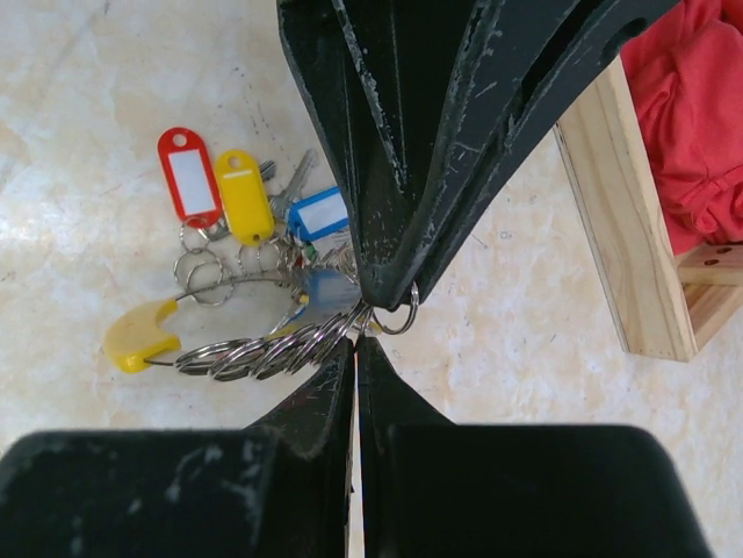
Going from the red cloth at <685, 64> to the yellow-tagged key at <236, 169>, what are the camera-frame left/right, up/down and forward/back distances? In centimetres, please.

left by 27.9 centimeters, down by 9.0 centimeters, back by 7.7 centimeters

The red tag: which way does the red cloth at <685, 64> have to move to get there, right or left?

left

Which way does the red tag have to go in the picture to reach the red cloth at <685, 64>? Up or down?

up

Is a 24 centimeters forward movement of the gripper going to overshoot the red tag with the fingertips? (Y/N)

Y

